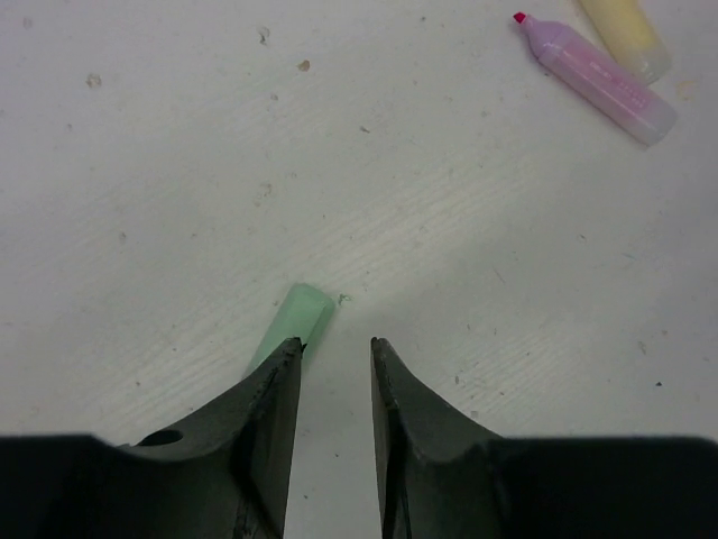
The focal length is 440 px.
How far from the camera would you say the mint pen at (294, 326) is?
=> 21.0cm.
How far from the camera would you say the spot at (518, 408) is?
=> 21.9cm.
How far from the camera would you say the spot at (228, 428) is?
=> 7.9cm.
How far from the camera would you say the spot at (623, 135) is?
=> 24.0cm.
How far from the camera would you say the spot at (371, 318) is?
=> 21.9cm.
